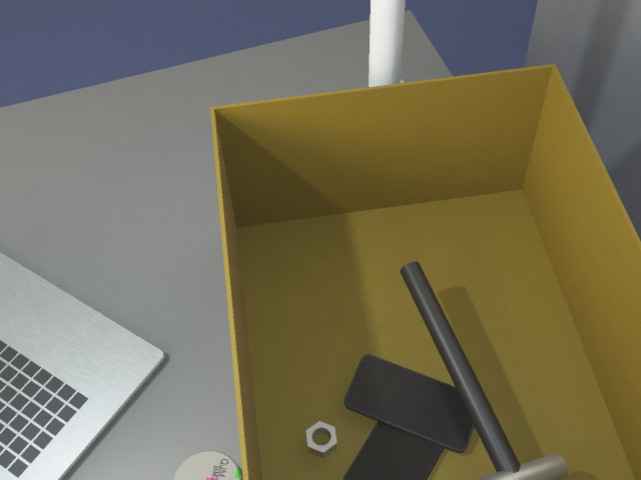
What's the distance to the laptop at (6, 370) from the camera position in centimetres? Round it. Number only.
96
what is distance of the phone at (410, 403) to the camera
In centimetres, please. Round it. Number only.
91
Is it the case that the surface at (74, 78) lies farther from the camera than the surface at (327, 142)? Write 1 for yes and 0 for no.
1
Depth to the nut at (317, 431), please. In centimetres, please. Round it. Number only.
90
From this vantage point, how far off is the surface at (303, 81) in centimetres? Round it. Number only.
126
What's the distance to the surface at (155, 365) from the camera position in centimetres? Round it. Number only.
96
Which is the closer of the two, the surface at (131, 390) or the surface at (415, 193)?
surface at (131, 390)
